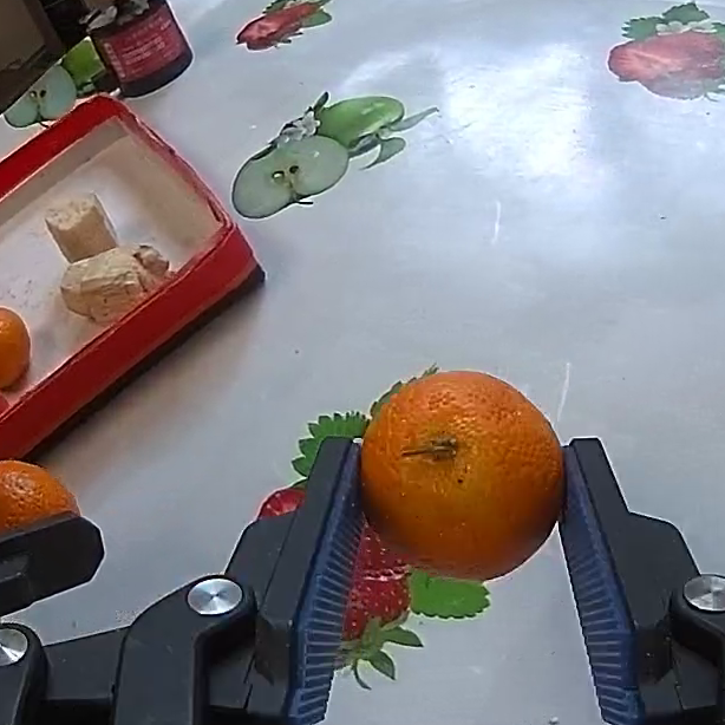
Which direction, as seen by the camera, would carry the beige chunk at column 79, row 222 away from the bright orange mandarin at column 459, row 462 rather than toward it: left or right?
Left
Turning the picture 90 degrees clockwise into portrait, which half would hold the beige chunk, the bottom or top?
Top
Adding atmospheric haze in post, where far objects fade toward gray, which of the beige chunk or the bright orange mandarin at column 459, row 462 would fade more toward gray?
The beige chunk
